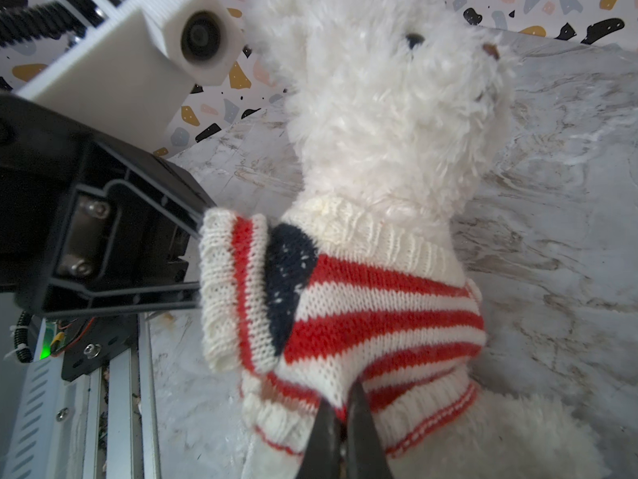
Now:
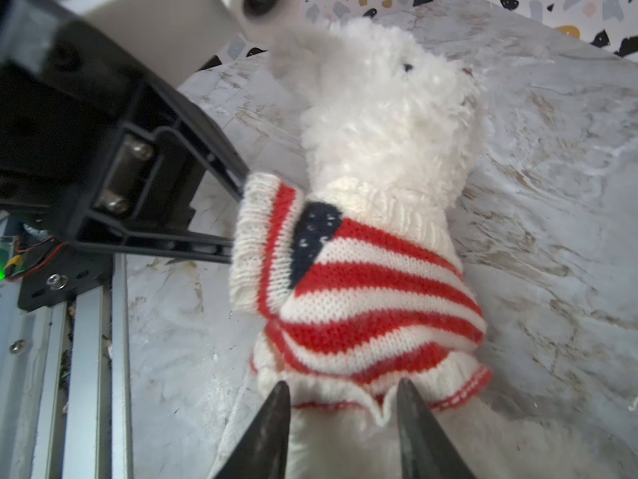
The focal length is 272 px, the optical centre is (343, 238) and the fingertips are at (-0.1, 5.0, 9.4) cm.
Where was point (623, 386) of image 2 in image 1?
[630, 373]
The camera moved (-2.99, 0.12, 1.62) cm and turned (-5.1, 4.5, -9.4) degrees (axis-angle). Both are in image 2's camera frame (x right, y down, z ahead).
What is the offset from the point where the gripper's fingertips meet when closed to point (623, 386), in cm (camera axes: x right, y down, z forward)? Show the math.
Same point in image 1: (630, 373)
Lens distortion: small
With the camera's turn undone = (630, 373) rotated by (5.1, -4.5, 9.4) degrees = (557, 374)
Shift in x = 557 − 623 = -66 px
Pixels from centre = 557 − 343 = 214 px
Depth = (focal length × move right − pixels from centre × move ahead) ÷ shift = (272 × (-2.99) − 214 × 1.62) ÷ (-66) = (-813.28 − 346.68) ÷ (-66) = -1159.96 ÷ (-66) = 17.6 cm
Right of the camera ≈ 18.1 cm
Down from the camera ≈ 9.0 cm
From the fingertips = (right, down, depth) − fingertips = (18.1, 9.0, 17.6) − (-0.1, 5.0, 9.4) = (18.2, 4.0, 8.2) cm
Between the fingers? no
